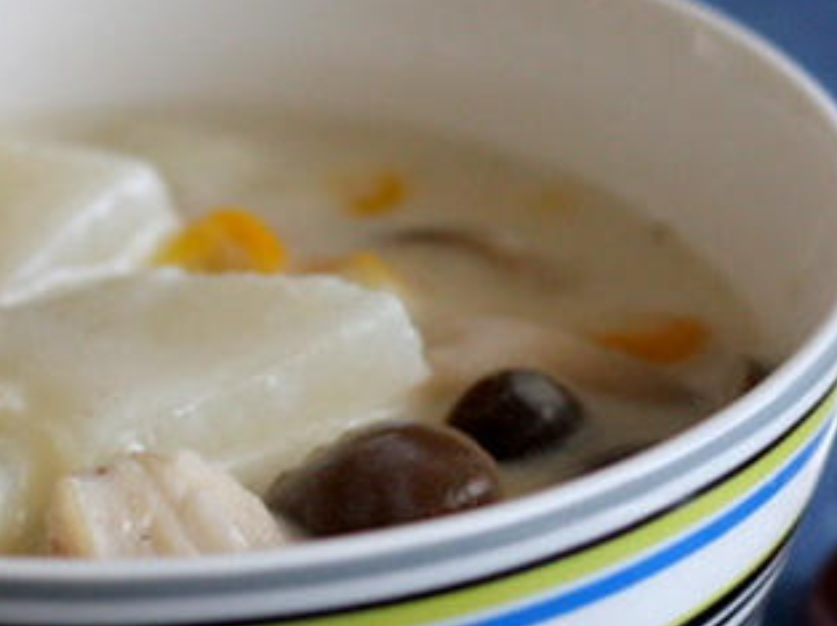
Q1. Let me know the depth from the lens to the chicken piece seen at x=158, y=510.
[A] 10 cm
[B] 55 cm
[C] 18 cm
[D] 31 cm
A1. [D]

